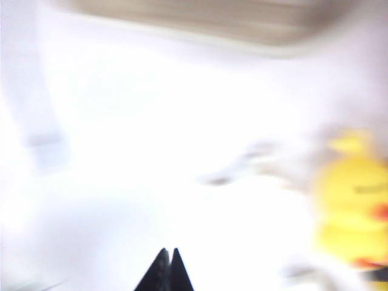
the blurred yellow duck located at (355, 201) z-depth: 152 millimetres
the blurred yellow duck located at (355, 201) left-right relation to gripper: right
